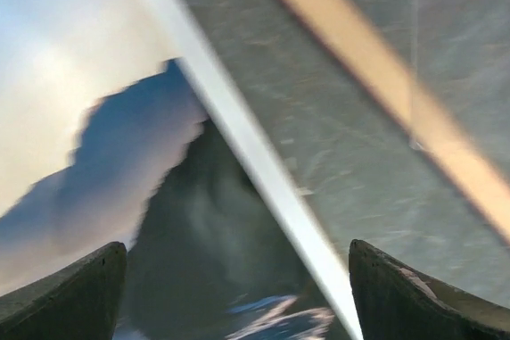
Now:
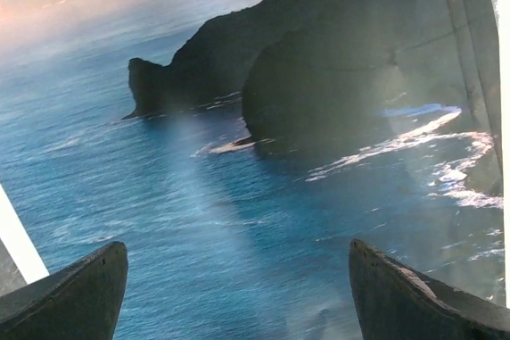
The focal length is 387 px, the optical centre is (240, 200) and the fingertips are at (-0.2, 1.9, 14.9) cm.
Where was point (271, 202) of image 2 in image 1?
out of view
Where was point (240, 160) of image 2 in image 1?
out of view
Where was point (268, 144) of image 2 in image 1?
out of view
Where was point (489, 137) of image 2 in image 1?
[328, 310]
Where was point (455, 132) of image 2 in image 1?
[297, 312]
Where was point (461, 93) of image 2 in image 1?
[288, 285]
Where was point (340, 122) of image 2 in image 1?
[205, 321]
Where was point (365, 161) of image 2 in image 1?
out of view
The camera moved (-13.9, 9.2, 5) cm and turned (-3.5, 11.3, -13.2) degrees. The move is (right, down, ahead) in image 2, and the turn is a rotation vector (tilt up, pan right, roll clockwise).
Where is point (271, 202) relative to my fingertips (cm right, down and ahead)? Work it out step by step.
Same point in image 1: out of view, so can't triangulate
Estimated depth ≈ 21.5 cm
Right of the camera = (x - centre x) × depth / focal length = (271 - 240) × 21.5 / 387 = 1.7 cm
Down from the camera = (y - centre y) × depth / focal length = (202 - 200) × 21.5 / 387 = 0.1 cm
Offset = (right, down, depth) - fingertips = (1.7, 0.1, 21.5) - (-0.2, 1.9, 14.9) = (1.9, -1.8, 6.6) cm
If I closed now, would that point be between the fingertips? no
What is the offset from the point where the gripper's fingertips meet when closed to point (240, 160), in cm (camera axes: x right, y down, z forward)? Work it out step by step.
Same point in image 1: out of view, so can't triangulate
Estimated depth ≈ 20.6 cm
Right of the camera = (x - centre x) × depth / focal length = (240 - 240) × 20.6 / 387 = 0.0 cm
Down from the camera = (y - centre y) × depth / focal length = (160 - 200) × 20.6 / 387 = -2.1 cm
Offset = (right, down, depth) - fingertips = (0.0, -2.1, 20.6) - (-0.2, 1.9, 14.9) = (0.2, -4.0, 5.7) cm
If I closed now, would that point be between the fingertips? no
